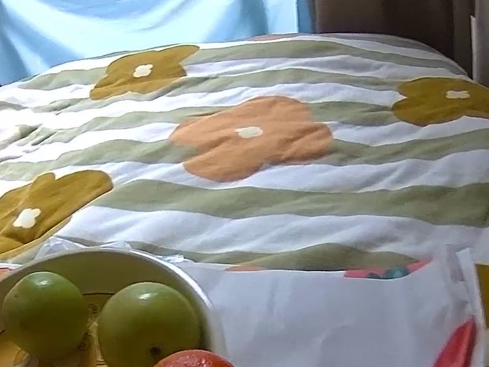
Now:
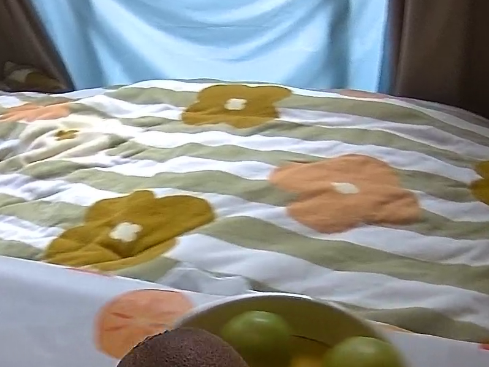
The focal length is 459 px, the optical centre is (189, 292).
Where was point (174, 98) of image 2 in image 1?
[83, 77]
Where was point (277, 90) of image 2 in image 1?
[184, 49]
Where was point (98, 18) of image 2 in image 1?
[9, 14]
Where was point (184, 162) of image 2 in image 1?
[88, 138]
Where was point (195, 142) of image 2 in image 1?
[100, 116]
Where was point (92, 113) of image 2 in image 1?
[7, 107]
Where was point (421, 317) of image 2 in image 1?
[329, 253]
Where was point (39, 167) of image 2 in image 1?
out of view
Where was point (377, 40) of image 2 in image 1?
out of view
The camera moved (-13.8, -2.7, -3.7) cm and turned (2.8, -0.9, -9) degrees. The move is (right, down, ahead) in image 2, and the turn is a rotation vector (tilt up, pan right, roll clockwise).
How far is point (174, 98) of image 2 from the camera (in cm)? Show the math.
In image 1: (83, 77)
Lens distortion: too large to triangulate
Estimated depth ≈ 122.1 cm
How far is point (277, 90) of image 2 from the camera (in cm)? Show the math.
In image 1: (184, 49)
Lens distortion: too large to triangulate
Estimated depth ≈ 115.0 cm
